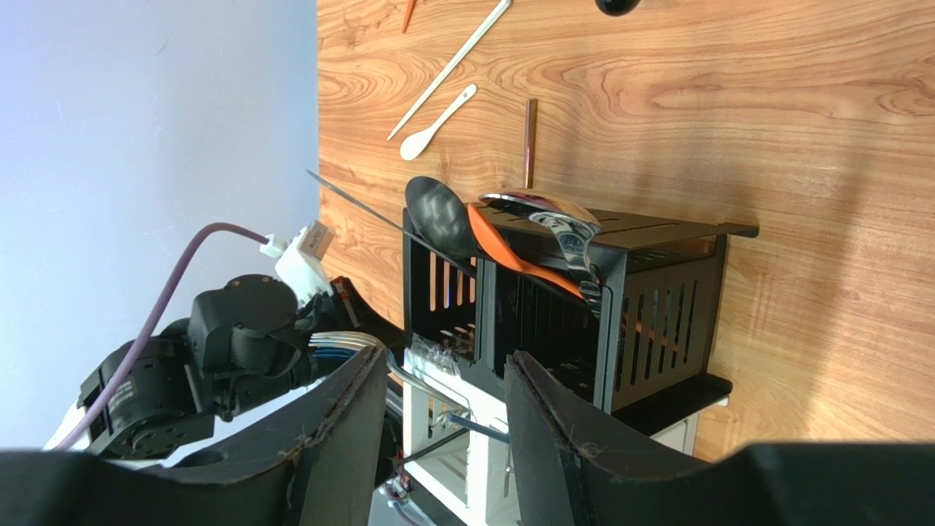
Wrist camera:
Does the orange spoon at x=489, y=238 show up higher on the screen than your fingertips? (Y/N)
Y.
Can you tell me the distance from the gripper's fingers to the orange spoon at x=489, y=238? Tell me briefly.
About 120 mm from the orange spoon at x=489, y=238.
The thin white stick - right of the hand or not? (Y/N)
Y.
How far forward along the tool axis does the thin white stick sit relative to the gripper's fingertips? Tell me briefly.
About 407 mm, forward only.
